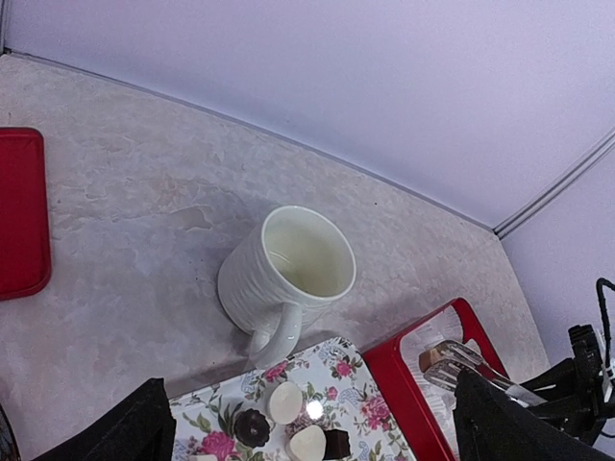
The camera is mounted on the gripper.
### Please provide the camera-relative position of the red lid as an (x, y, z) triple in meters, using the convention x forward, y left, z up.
0.216, 0.239, 0.005

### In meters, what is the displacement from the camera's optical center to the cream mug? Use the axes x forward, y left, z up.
0.328, 0.014, -0.034

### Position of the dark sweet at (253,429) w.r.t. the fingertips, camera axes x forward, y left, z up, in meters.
0.125, 0.042, -0.096

